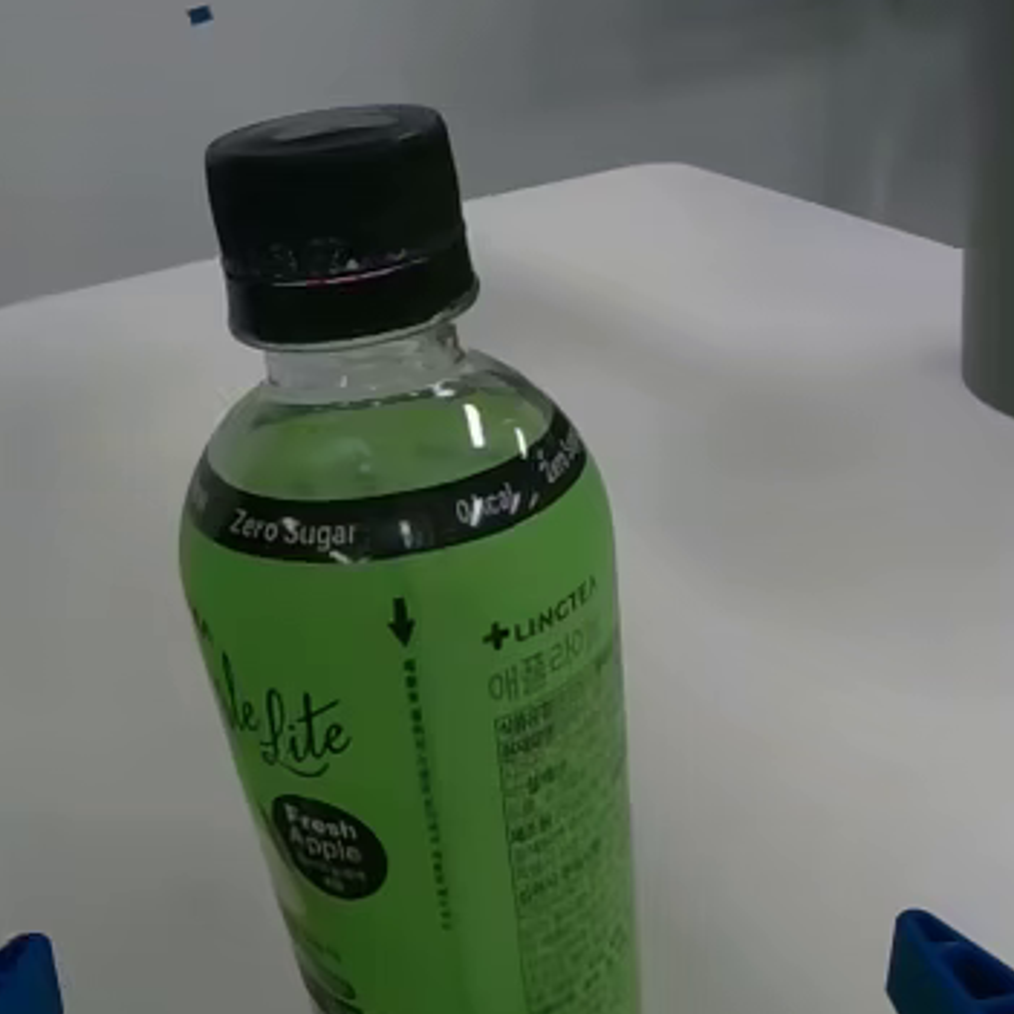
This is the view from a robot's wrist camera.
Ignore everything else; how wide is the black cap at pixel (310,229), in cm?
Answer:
3.0 centimeters
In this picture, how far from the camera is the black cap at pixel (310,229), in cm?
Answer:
13.0 centimeters
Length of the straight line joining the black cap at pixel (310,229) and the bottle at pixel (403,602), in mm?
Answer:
45 millimeters
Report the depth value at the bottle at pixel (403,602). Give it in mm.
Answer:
140 millimeters
